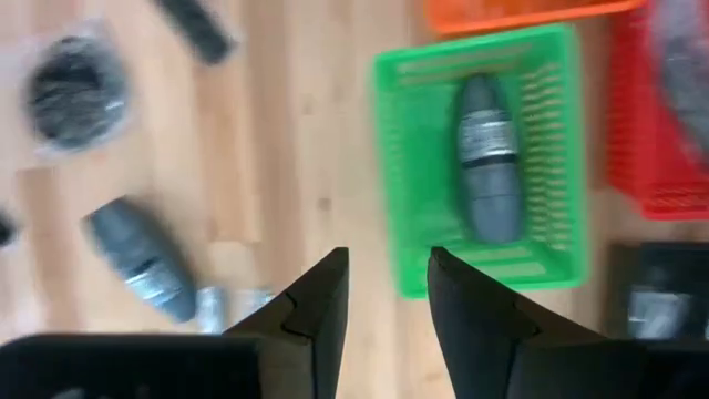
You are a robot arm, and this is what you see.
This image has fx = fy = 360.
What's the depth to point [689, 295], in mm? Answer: Looks like 259 mm.
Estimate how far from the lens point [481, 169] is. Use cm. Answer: Point [481, 169] sits about 22.9 cm away.
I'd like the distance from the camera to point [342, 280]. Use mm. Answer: It's about 85 mm away.
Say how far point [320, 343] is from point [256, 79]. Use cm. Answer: About 25.8 cm.
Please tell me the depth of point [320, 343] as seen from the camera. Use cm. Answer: Estimated at 6.4 cm.
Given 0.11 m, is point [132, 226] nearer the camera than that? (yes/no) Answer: No.
